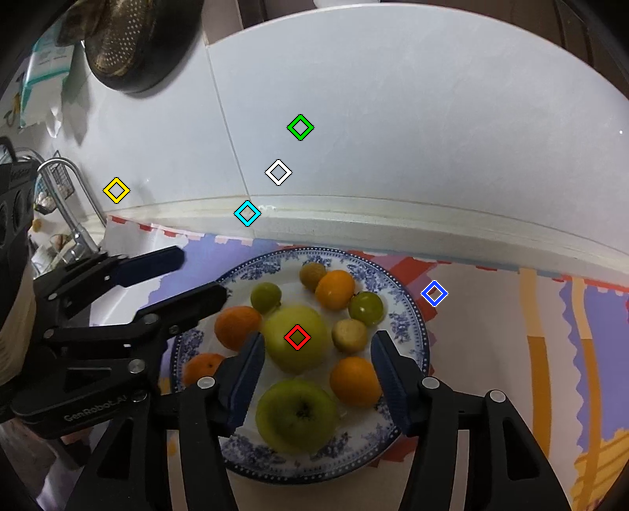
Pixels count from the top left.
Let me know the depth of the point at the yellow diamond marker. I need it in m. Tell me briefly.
Roughly 0.338 m.

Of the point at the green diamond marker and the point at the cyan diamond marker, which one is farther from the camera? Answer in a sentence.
The more distant is the point at the cyan diamond marker.

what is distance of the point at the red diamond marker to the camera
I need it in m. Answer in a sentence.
I'd say 0.150 m.

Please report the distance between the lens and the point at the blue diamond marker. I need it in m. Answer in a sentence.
It's 0.203 m away.

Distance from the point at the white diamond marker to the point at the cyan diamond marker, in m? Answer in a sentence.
I'd say 0.068 m.

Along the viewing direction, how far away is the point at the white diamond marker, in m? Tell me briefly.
Looks like 0.232 m.

